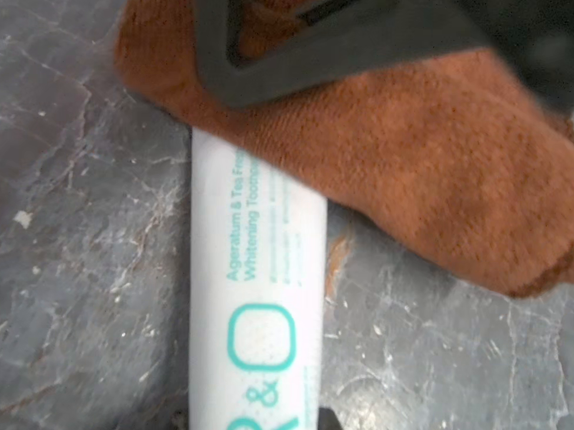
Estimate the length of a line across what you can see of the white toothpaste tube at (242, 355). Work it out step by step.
Real size: about 3.0 cm
Opposite edges: (190, 355), (320, 357)
Size in the image = sqrt((320 - 190)^2 + (357 - 355)^2) = 130 px
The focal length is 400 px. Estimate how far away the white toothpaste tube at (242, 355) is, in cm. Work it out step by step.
Depth = focal length * real size / size in the image = 400 * 3.0 / 130 = 9.2 cm
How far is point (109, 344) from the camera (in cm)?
10.0
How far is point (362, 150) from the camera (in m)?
0.100
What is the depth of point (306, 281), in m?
0.096
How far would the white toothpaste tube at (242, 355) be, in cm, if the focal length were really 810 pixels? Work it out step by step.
Depth = focal length * real size / size in the image = 810 * 3.0 / 130 = 18.7 cm
